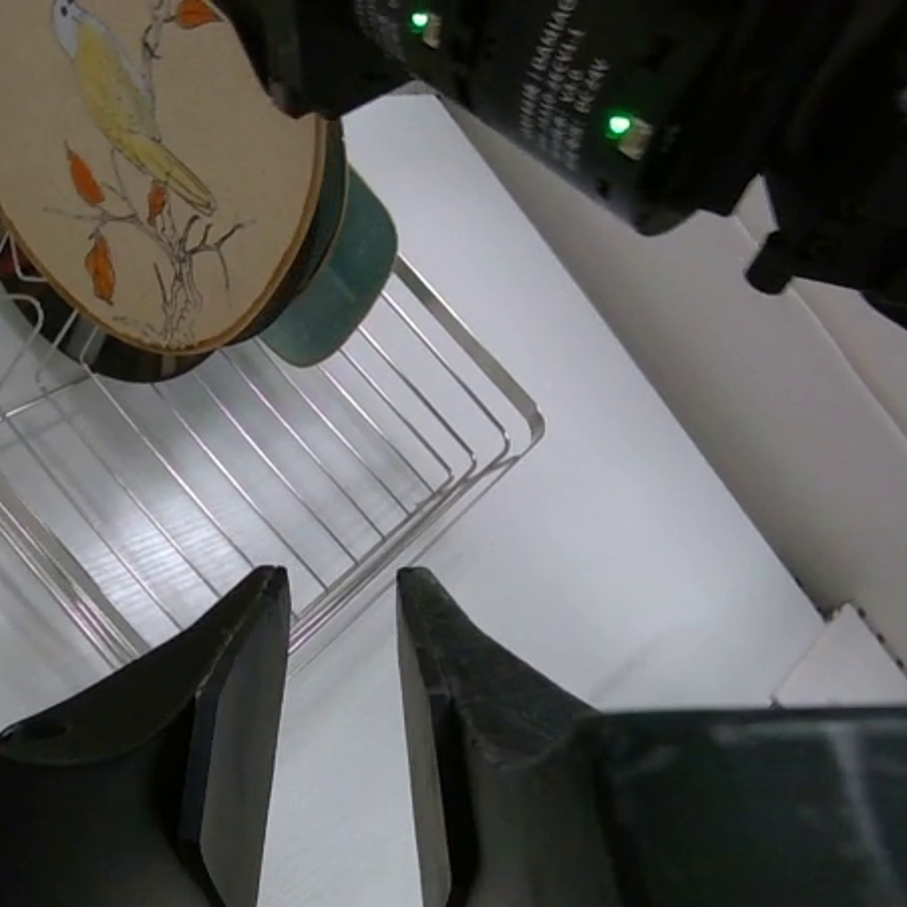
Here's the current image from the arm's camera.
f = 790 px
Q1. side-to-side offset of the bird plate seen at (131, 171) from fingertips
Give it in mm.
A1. left by 95

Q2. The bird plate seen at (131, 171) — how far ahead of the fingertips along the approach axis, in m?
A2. 0.238

